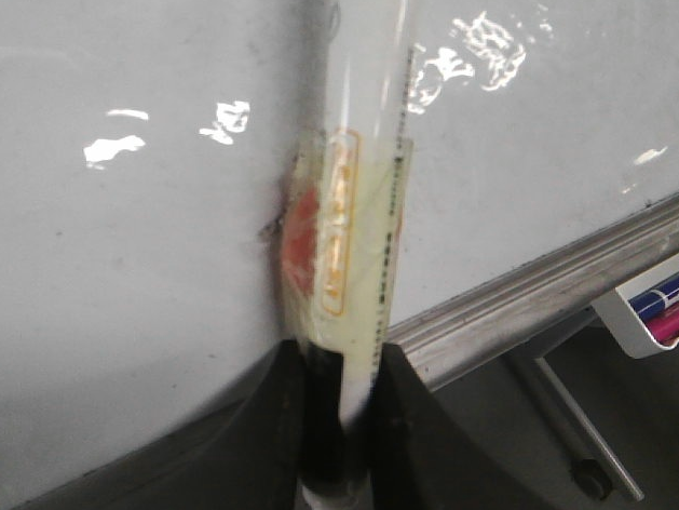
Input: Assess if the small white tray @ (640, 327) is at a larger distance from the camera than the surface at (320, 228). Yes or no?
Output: Yes.
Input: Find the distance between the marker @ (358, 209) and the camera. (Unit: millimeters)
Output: 93 mm.
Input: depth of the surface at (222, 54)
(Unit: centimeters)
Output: 10.4 cm.
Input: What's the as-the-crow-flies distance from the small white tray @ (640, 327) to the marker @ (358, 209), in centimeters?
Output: 31.8 cm.
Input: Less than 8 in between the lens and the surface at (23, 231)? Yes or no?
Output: Yes.
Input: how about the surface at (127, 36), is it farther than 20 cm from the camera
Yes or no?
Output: No.
